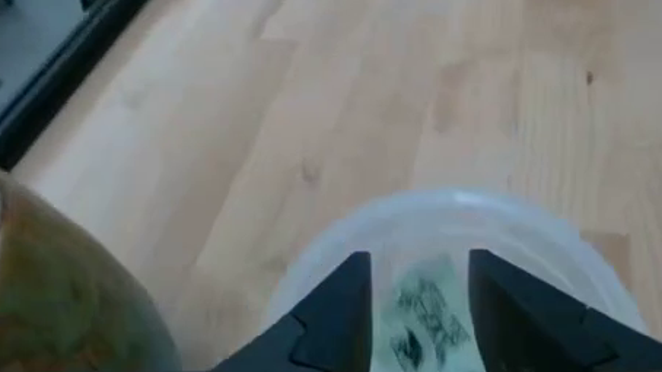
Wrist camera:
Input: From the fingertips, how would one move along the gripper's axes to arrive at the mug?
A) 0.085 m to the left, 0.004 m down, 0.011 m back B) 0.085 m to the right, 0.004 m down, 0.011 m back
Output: A)
